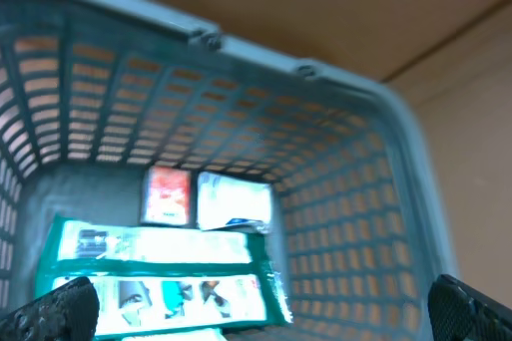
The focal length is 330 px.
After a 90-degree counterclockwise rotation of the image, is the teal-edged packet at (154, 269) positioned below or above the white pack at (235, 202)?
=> below
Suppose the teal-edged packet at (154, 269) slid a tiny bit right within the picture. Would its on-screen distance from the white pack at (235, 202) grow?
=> no
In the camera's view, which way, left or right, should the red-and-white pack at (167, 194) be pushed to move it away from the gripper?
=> left
